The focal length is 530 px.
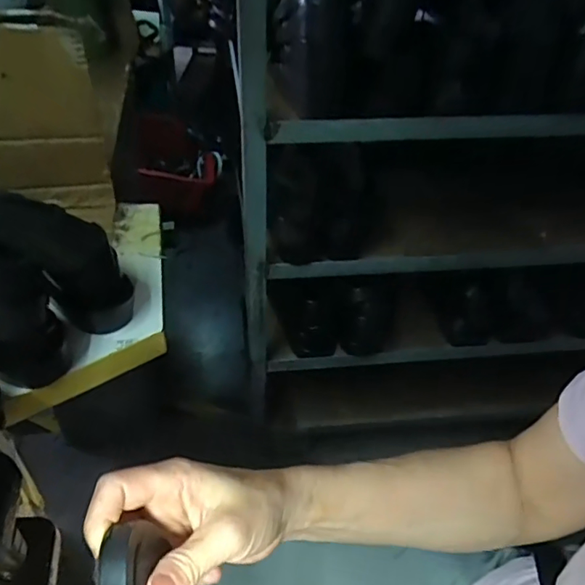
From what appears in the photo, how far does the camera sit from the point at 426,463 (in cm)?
39.4

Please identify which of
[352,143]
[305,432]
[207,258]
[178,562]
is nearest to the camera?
[178,562]

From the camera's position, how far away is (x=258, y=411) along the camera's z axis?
1.076m

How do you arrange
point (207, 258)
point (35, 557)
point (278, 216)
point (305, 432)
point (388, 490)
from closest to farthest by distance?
point (35, 557) → point (388, 490) → point (278, 216) → point (305, 432) → point (207, 258)

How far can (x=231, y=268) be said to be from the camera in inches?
62.04

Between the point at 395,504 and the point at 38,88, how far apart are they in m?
0.618

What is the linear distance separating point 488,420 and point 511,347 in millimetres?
229

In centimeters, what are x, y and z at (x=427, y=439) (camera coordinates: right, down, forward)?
(30.3, 33.1, 117.7)

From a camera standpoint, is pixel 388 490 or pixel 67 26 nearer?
pixel 388 490

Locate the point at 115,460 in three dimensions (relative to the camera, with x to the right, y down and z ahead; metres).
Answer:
(-0.418, 0.396, 1.211)

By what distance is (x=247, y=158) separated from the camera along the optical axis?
70.1cm

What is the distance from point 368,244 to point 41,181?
0.520m

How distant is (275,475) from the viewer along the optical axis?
1.082ft

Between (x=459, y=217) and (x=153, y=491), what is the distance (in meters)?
0.762

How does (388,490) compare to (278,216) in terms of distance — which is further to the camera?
(278,216)

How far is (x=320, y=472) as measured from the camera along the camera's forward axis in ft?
1.159

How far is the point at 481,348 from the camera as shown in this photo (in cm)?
102.6

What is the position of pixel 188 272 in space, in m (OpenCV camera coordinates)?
(-0.306, -0.057, 1.539)

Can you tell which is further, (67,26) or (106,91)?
(106,91)

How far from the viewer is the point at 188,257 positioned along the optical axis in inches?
60.84

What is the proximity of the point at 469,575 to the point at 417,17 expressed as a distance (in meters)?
0.717

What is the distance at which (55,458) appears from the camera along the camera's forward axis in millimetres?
1224

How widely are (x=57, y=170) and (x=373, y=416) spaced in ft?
2.489
